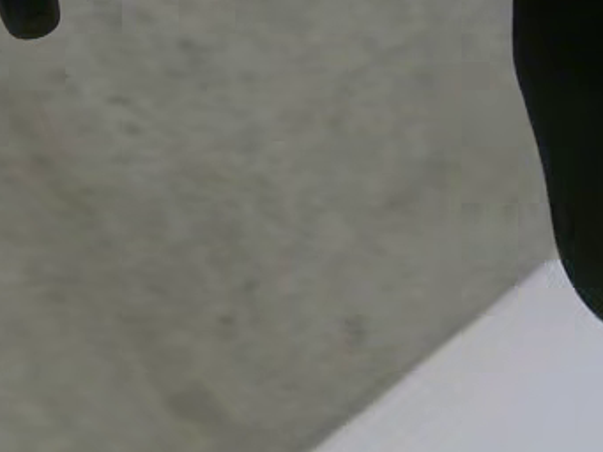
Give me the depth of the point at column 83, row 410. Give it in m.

The point at column 83, row 410 sits about 0.581 m away.

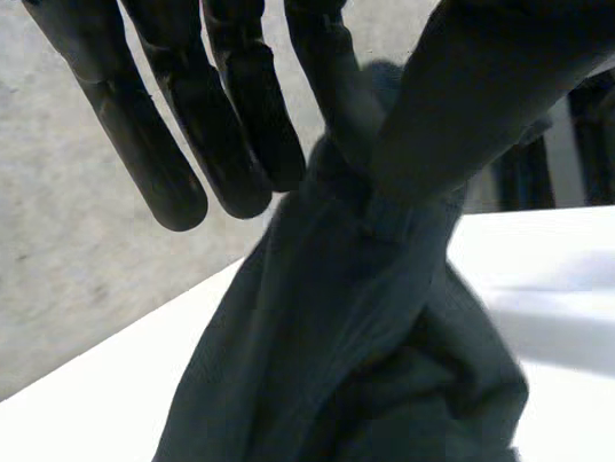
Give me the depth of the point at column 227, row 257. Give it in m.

The point at column 227, row 257 sits about 0.876 m away.

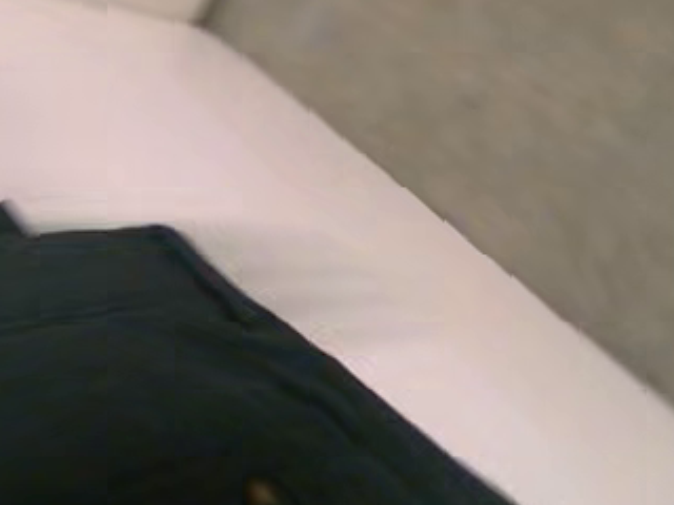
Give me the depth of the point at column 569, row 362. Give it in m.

The point at column 569, row 362 sits about 0.627 m away.

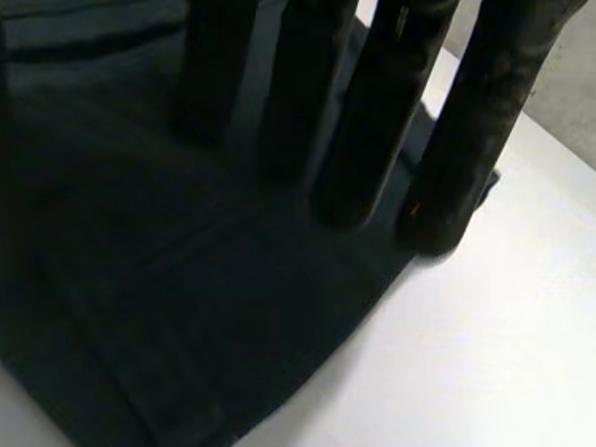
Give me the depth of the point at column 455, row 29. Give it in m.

The point at column 455, row 29 sits about 0.628 m away.

